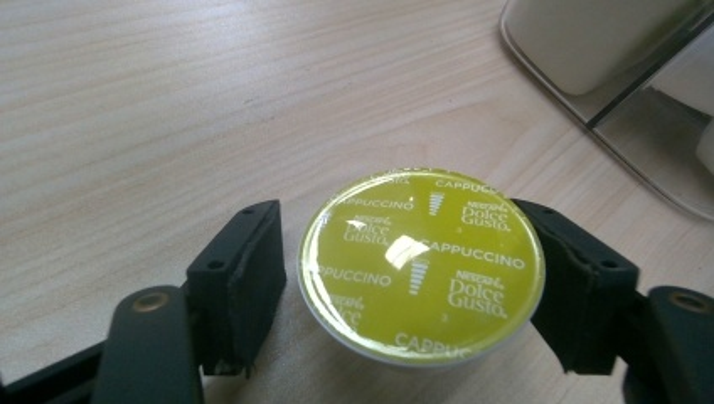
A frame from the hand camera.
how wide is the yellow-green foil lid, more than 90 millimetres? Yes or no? no
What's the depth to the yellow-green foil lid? approximately 66 millimetres
